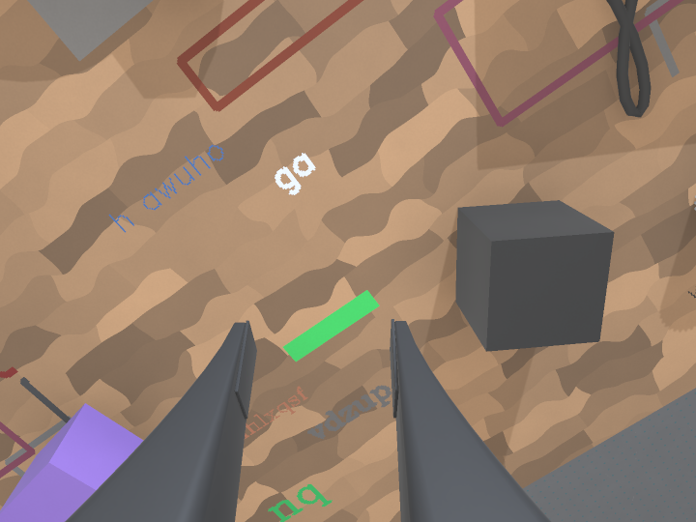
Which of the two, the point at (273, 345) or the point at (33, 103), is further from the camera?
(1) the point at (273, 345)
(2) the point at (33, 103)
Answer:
(1)
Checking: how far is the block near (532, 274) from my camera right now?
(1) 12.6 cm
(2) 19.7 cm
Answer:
(2)
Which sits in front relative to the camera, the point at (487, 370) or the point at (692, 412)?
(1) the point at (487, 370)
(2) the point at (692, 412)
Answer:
(1)
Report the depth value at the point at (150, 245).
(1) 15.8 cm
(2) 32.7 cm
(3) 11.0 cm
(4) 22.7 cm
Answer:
(4)
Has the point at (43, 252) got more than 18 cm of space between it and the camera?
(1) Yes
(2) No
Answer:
(1)
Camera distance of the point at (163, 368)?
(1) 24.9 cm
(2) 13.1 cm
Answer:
(1)
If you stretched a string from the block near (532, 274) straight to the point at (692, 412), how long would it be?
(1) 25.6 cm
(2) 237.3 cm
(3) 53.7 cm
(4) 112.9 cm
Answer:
(4)
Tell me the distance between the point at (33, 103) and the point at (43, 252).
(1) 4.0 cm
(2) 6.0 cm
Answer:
(2)
